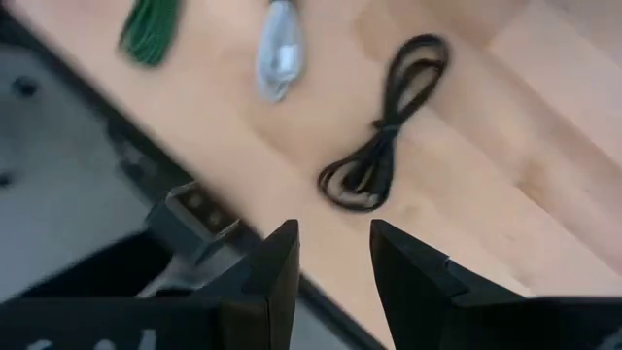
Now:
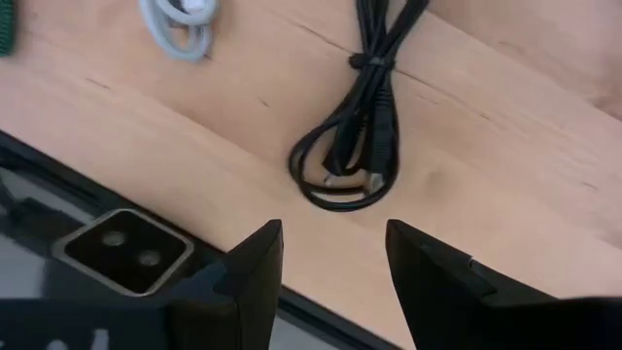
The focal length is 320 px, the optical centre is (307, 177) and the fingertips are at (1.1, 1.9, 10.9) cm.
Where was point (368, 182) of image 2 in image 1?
[368, 202]
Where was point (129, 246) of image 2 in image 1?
[204, 208]
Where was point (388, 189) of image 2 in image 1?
[379, 205]
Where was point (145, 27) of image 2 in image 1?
[252, 74]
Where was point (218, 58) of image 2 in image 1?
[288, 103]
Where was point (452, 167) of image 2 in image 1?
[424, 205]
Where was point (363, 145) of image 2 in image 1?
[369, 178]
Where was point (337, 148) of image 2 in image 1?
[352, 176]
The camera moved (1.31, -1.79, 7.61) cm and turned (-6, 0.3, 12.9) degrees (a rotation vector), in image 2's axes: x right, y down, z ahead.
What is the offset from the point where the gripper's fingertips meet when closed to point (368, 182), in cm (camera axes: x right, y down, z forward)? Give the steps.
In image 1: (368, 202)
Lens distortion: small
Without the rotation = (368, 202) rotated by (6, -0.3, -12.9) degrees = (367, 155)
Disparity in y = 155 - 182 = -27 px
Pixels from centre = 155 - 177 = -22 px
Depth = (focal length * move down - pixels from centre * move ahead) / disparity = (320 * (-1.79) - (-22) * 7.61) / (-27) = (-572.8 - (-167.42)) / (-27) = -405.38 / (-27) = 15.0 cm
Right of the camera = (x - centre x) * depth / focal length = (368 - 307) * 15.0 / 320 = 2.9 cm
Down from the camera = (y - centre y) * depth / focal length = (182 - 177) * 15.0 / 320 = 0.2 cm
From the fingertips = (right, down, depth) - fingertips = (2.9, 0.2, 15.0) - (1.1, 1.9, 10.9) = (1.8, -1.7, 4.1) cm
Between the fingers? no
